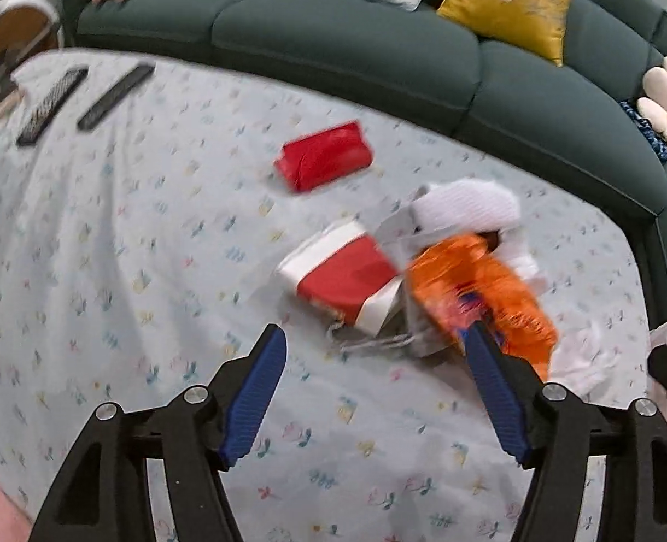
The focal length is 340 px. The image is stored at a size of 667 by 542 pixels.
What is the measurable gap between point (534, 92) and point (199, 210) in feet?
2.61

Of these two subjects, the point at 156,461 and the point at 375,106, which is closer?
the point at 156,461

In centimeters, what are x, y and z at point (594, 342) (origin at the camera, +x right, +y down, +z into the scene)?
(25.0, 7.9, 25.1)

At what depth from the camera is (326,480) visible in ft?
0.67

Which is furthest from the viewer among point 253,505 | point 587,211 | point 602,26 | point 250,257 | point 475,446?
point 602,26

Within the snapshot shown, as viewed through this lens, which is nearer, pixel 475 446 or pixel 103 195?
pixel 475 446

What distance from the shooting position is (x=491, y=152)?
74.0 centimetres

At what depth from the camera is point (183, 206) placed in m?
0.29

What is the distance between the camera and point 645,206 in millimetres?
628

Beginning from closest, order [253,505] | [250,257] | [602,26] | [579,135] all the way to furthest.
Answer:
[253,505]
[250,257]
[579,135]
[602,26]

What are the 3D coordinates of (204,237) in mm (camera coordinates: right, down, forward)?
(-115, -27, 282)

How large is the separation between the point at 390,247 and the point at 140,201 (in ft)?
0.80

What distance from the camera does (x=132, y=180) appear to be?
0.978 ft

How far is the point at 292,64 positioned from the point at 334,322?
69.5 centimetres

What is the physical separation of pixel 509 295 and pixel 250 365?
220 mm

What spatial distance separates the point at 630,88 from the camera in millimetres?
755

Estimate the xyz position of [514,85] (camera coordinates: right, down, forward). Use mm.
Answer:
(430, -445, 636)

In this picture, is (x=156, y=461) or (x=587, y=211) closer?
(x=156, y=461)

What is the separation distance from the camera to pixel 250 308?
260 mm

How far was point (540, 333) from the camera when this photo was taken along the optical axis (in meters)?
0.23

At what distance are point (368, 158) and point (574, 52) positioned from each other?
1.12m

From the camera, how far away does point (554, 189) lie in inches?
15.16

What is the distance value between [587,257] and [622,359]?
5.49 inches
